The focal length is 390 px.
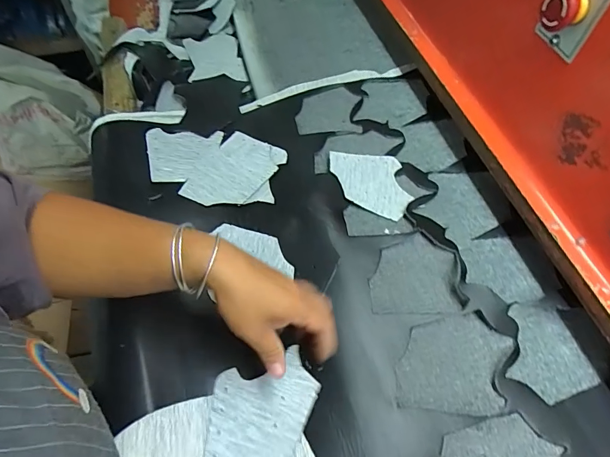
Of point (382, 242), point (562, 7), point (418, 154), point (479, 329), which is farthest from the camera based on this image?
point (418, 154)

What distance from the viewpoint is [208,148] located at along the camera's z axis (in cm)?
57.3

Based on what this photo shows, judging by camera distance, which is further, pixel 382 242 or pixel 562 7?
pixel 382 242

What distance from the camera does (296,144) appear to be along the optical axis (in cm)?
58.1

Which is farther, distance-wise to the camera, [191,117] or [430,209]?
[191,117]

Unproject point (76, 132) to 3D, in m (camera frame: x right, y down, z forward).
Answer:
(-0.822, -0.346, 1.419)

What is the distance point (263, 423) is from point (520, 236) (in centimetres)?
38.5

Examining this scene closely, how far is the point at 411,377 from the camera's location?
1.358 ft

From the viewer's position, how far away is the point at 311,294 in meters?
0.384

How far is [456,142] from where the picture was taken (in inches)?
23.93

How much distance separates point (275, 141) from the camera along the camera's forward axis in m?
0.581

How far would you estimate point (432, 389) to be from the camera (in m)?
0.408

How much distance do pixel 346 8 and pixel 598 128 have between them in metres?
0.514

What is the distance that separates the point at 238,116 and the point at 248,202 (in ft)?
0.532

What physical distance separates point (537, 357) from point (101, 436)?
0.421m

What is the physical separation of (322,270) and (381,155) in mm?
211

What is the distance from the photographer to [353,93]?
2.131ft

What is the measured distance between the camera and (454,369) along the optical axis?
1.372 feet

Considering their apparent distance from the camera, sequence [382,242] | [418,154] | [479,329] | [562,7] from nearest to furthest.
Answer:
[562,7]
[479,329]
[382,242]
[418,154]

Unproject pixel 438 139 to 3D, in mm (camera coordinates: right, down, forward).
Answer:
(206, -138, 609)

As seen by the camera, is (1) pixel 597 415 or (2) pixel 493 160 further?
(2) pixel 493 160

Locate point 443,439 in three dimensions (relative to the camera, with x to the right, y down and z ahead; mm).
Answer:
(134, 205, 382)

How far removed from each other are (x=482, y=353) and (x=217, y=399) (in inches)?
11.27
